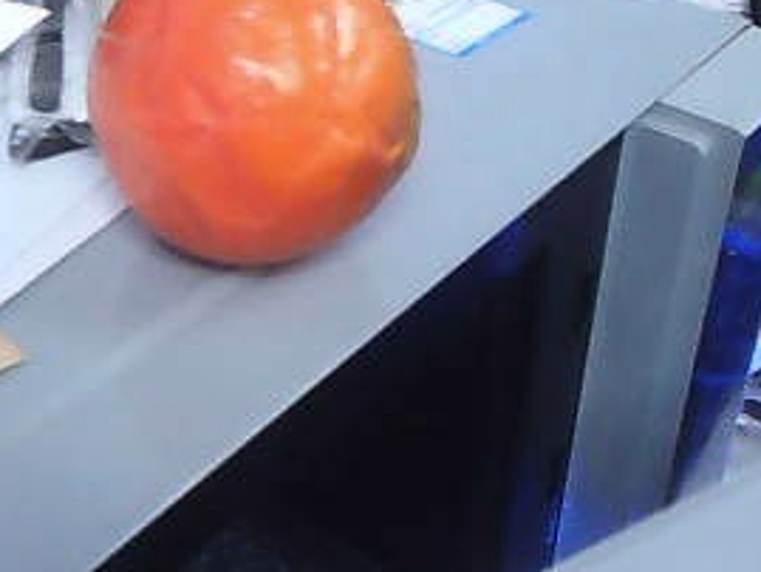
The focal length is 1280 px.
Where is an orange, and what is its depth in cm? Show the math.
Pixel: (256, 97)
Opposite edges: (109, 166), (397, 22)
Apparent span = √((397 − 109)² + (166 − 22)²) = 322 px
True span ≈ 7.3 cm
Distance from the camera = focal length × true span / apparent span = 1280 × 7.3 / 322 = 29.0 cm
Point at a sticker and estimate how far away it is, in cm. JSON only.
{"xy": [445, 9], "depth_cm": 43.9}
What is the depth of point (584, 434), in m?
0.474
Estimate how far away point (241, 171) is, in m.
0.274
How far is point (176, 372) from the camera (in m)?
0.281
